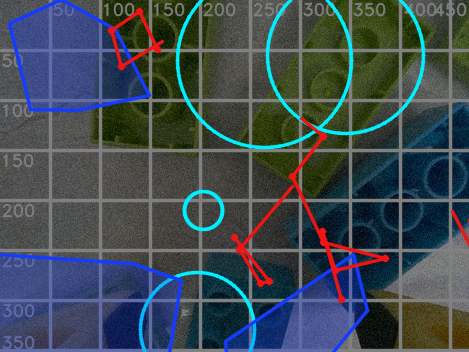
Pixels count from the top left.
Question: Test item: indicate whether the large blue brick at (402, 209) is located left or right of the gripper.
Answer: Right

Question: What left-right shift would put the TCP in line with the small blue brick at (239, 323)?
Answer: 0.3 cm left

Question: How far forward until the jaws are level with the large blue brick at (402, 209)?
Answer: 1.7 cm

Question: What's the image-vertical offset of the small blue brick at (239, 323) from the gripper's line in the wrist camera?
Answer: 1.0 cm down

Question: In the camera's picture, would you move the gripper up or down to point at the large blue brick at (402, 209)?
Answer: Up

